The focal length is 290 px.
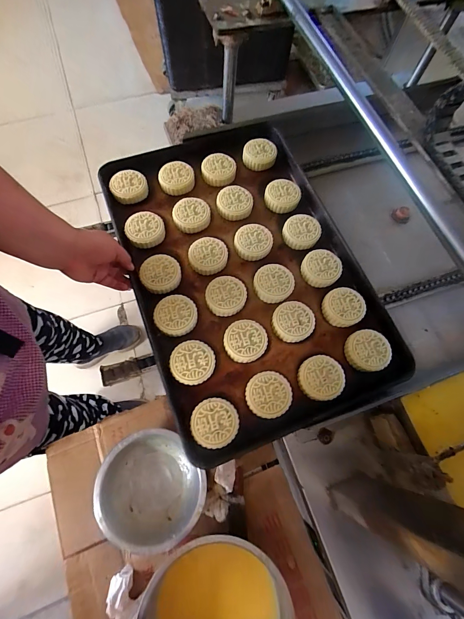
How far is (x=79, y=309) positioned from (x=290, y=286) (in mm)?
1034

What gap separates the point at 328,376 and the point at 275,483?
0.263 m

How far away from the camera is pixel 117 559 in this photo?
52.2 centimetres

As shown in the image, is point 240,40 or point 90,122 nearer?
point 240,40

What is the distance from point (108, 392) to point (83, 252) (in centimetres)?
82.3

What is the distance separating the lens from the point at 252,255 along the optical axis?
1.817ft

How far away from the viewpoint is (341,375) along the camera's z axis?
0.473 meters

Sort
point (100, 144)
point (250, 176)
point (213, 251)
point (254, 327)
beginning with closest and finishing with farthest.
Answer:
point (254, 327), point (213, 251), point (250, 176), point (100, 144)

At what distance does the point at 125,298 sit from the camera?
123.6cm

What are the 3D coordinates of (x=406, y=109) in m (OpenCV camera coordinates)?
(0.276, -0.316, 0.464)

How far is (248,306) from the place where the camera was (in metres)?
0.544

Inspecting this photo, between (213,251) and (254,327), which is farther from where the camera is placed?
(213,251)

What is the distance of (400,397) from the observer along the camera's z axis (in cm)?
45.4

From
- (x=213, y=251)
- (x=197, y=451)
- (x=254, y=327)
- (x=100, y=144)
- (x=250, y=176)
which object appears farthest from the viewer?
(x=100, y=144)

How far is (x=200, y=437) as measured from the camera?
1.418 ft

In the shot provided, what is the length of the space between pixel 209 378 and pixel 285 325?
15.6 centimetres

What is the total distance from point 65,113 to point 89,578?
6.663ft

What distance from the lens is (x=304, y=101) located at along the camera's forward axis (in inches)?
31.16

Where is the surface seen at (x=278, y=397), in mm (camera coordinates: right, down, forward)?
(72, 137, 458)

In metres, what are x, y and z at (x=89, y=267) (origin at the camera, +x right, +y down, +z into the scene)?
(-0.218, -0.064, 0.450)

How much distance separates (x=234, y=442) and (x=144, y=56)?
2.330 metres

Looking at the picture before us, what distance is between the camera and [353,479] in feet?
1.511
